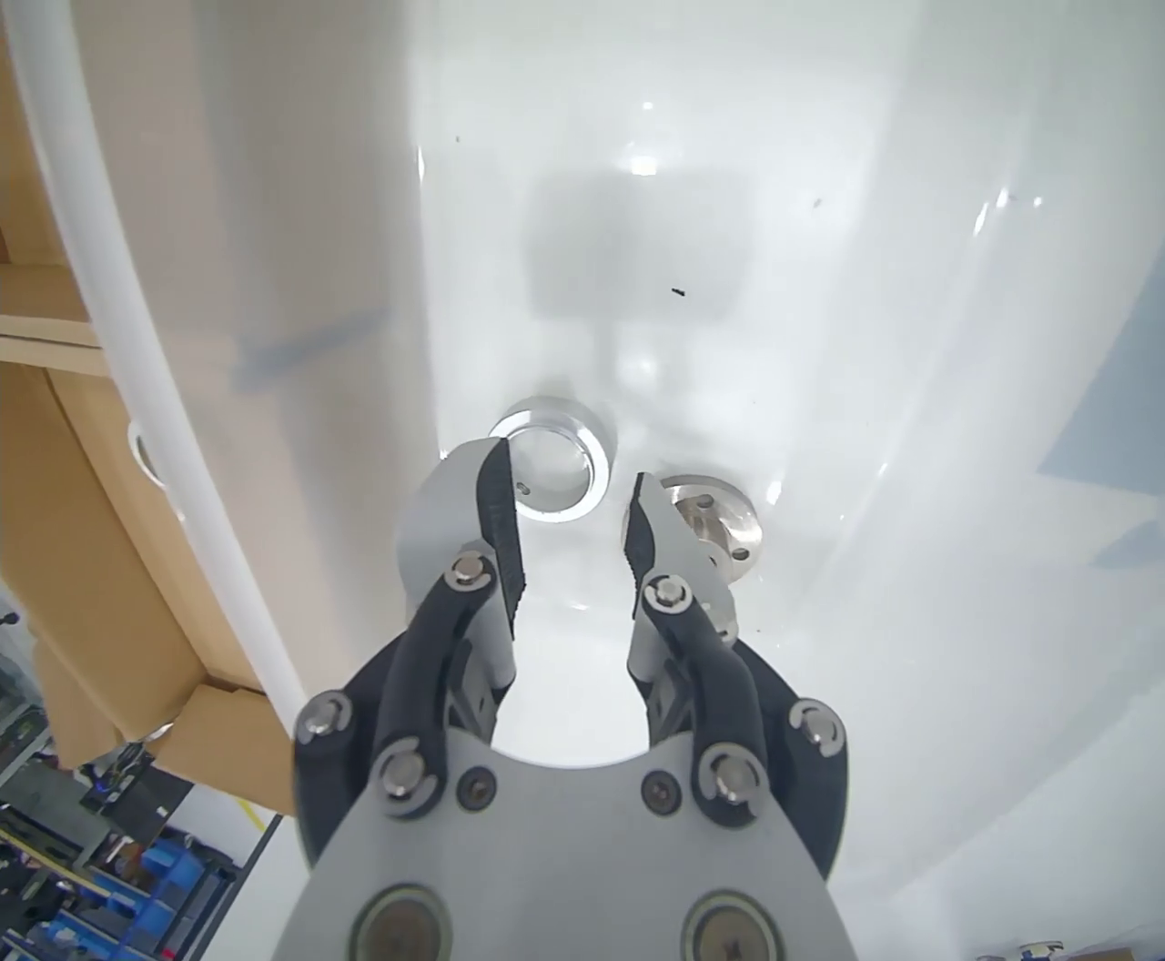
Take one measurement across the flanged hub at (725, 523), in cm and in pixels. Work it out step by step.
True size ≈ 4.4 cm
Edge pixels: (692, 475), (753, 563)
Apparent size = √((753 − 692)² + (563 − 475)²) = 107 px
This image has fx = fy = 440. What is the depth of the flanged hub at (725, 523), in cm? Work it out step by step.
Depth = focal length × true size / apparent size = 440 × 4.4 / 107 = 18.1 cm
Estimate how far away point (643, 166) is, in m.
0.122
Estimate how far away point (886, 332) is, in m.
0.133
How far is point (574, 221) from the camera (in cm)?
13.3
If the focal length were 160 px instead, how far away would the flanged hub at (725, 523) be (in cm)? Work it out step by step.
Depth = focal length × true size / apparent size = 160 × 4.4 / 107 = 6.6 cm
